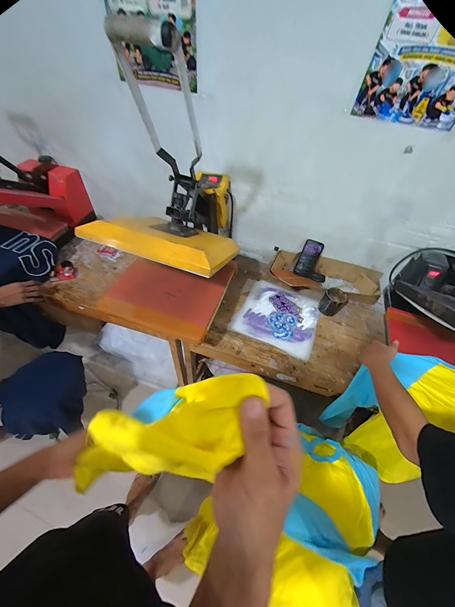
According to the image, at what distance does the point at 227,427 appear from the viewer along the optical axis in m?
0.200

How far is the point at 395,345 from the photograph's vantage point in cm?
78.2

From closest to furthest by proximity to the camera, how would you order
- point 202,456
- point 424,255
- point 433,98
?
point 202,456 → point 433,98 → point 424,255

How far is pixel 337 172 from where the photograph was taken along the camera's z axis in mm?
883

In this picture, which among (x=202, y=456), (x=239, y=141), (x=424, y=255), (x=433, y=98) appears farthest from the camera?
(x=239, y=141)

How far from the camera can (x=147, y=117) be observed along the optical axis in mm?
555

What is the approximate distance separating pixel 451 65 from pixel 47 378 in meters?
1.779

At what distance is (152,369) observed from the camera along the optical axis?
158.1 cm

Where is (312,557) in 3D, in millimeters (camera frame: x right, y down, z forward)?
(233, 693, 662)

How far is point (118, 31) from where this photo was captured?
423 mm

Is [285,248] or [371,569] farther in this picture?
[285,248]

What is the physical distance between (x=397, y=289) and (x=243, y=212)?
2.258 feet

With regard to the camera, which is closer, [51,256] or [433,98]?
[433,98]

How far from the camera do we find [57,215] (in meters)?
1.155

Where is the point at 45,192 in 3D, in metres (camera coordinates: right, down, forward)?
(-0.851, -0.521, 1.131)

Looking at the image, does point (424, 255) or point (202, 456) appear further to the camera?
point (424, 255)

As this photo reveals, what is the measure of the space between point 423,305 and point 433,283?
278mm

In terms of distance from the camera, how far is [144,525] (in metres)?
1.088

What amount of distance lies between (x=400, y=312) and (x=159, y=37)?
3.355 ft

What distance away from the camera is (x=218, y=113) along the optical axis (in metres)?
0.913

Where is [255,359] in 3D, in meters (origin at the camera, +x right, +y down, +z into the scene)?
(0.102, 0.204, 0.888)

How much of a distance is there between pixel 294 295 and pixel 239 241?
36.6 centimetres

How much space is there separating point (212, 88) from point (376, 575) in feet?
5.297
